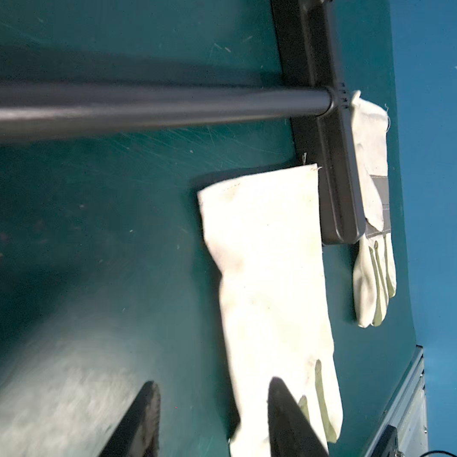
<question>Ignoring left-right and up-down, how far ahead of the fingers along the gripper's axis is the flat glove near (270, 277)?
(A) 52 mm
(B) 104 mm</question>
<answer>(B) 104 mm</answer>
<question>For the flat glove near (270, 277), what's the left/right correction for the gripper?
(A) 40 mm left
(B) 40 mm right</question>
<answer>(B) 40 mm right</answer>
